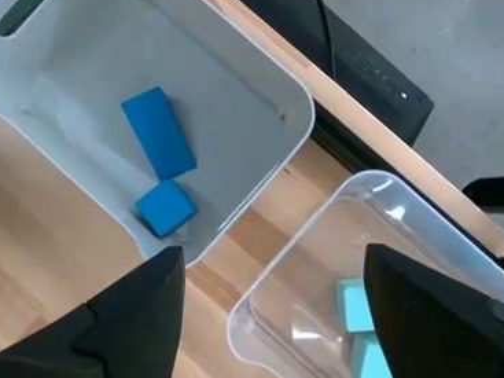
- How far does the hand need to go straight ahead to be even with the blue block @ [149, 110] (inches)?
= 8.7
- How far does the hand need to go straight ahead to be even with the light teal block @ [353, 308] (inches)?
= 6.2
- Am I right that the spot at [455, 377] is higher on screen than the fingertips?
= no
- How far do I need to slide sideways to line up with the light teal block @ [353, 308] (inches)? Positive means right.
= 2.7
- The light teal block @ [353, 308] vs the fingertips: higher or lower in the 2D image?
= lower
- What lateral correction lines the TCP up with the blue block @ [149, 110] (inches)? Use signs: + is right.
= -2.9
